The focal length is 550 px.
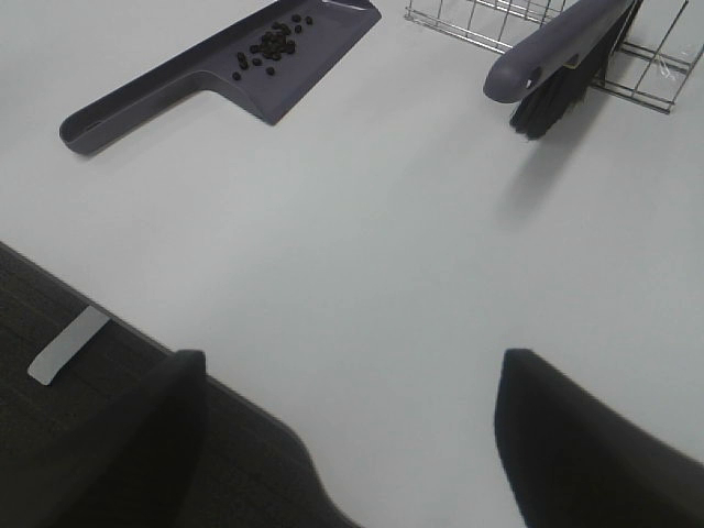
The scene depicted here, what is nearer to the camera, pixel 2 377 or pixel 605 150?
pixel 605 150

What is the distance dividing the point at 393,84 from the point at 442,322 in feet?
0.90

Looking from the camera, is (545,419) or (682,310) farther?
(682,310)

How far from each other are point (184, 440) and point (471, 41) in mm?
593

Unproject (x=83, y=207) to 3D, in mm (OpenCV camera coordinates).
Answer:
(-217, -30, 447)

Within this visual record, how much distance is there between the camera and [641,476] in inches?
2.85

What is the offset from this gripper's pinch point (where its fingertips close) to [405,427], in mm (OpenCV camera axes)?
(34, 85, 231)

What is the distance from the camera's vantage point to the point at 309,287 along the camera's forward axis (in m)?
0.41

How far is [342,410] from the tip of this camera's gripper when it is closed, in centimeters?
24.8

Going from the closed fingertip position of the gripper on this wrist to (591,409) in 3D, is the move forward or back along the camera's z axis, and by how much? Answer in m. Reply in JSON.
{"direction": "back", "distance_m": 0.029}

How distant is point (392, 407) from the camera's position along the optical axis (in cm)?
35.9

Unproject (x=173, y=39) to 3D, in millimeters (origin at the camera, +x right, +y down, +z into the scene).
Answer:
(-189, -218, 587)

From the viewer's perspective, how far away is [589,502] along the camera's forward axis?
0.270ft

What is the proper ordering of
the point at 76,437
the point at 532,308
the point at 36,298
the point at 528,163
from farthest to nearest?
the point at 36,298 → the point at 528,163 → the point at 532,308 → the point at 76,437

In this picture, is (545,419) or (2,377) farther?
(2,377)

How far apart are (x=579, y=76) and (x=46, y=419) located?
1.17m

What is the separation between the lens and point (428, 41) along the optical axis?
609 millimetres

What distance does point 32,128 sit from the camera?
0.50 m

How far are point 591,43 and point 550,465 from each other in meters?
0.42

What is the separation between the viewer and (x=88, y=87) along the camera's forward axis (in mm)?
534

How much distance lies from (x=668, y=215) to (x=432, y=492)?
0.31 metres

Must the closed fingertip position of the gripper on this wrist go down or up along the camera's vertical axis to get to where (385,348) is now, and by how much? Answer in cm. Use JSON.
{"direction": "down", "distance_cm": 4.1}

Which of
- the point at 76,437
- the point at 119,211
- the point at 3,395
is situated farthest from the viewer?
the point at 3,395

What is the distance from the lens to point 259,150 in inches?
19.51

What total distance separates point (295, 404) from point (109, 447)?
29.0 centimetres

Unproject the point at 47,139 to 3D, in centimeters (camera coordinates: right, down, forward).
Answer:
(-26.9, -9.4, 49.2)

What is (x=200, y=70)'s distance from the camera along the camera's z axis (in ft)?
1.75
